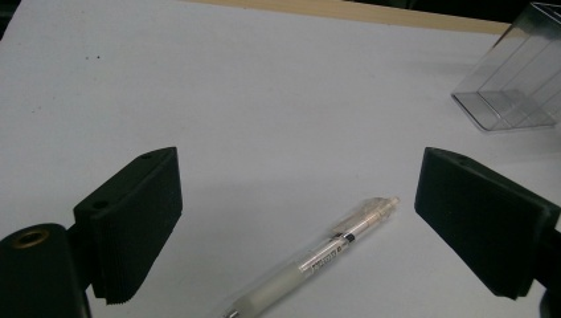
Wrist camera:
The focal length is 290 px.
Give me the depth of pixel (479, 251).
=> It's about 80mm away.
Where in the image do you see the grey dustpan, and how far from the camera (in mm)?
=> I don't see any grey dustpan in this image.
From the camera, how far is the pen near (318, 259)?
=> Approximately 166mm.
